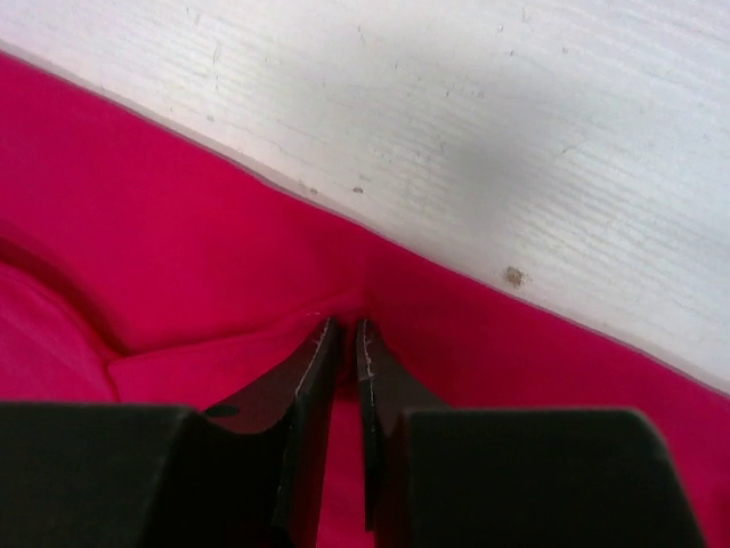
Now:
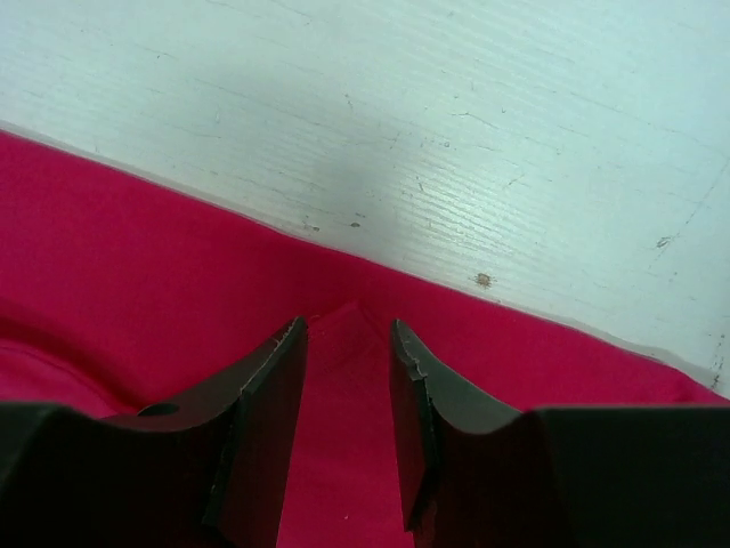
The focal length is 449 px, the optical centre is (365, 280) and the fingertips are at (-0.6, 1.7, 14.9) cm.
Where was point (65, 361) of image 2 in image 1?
[57, 294]
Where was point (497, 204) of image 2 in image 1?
[543, 178]
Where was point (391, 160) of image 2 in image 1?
[407, 111]
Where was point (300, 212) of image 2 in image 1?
[296, 169]
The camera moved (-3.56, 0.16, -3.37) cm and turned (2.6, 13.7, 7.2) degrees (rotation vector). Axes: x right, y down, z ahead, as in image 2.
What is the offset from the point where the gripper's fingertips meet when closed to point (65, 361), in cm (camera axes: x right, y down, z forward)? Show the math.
In image 1: (57, 294)
Lens distortion: small
With the camera's turn undone = (57, 294) rotated by (-2.6, -13.7, -7.2) degrees = (-131, 376)
Disparity in x = -131 - 65 = -196 px
Pixels from centre = -131 - 365 = -496 px
Depth = (focal length * move right - pixels from centre * move ahead) / disparity = (449 * (-3.56) - (-496) * (-3.37)) / (-196) = (-1598.44 - 1671.52) / (-196) = -3269.96 / (-196) = 16.7 cm
Right of the camera = (x - centre x) * depth / focal length = (65 - 365) * 16.7 / 449 = -11.2 cm
Down from the camera = (y - centre y) * depth / focal length = (361 - 280) * 16.7 / 449 = 3.0 cm
From the fingertips = (right, down, depth) - fingertips = (-11.2, 3.0, 16.7) - (-0.6, 1.7, 14.9) = (-10.6, 1.3, 1.8) cm
Is that point where the fingertips would close? no
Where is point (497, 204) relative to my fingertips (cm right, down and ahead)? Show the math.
In image 1: (543, 178)
Lens distortion: small
With the camera's turn undone = (543, 178) rotated by (-2.6, -13.7, -7.2) degrees = (415, 191)
Disparity in x = 415 - 497 = -82 px
Pixels from centre = 415 - 365 = 50 px
Depth = (focal length * move right - pixels from centre * move ahead) / disparity = (449 * (-3.56) - 50 * (-3.37)) / (-82) = (-1598.44 - (-168.5)) / (-82) = -1429.94 / (-82) = 17.4 cm
Right of the camera = (x - centre x) * depth / focal length = (497 - 365) * 17.4 / 449 = 5.1 cm
Down from the camera = (y - centre y) * depth / focal length = (204 - 280) * 17.4 / 449 = -2.9 cm
From the fingertips = (right, down, depth) - fingertips = (5.1, -2.9, 17.4) - (-0.6, 1.7, 14.9) = (5.7, -4.6, 2.5) cm
Is that point where the fingertips would close? no
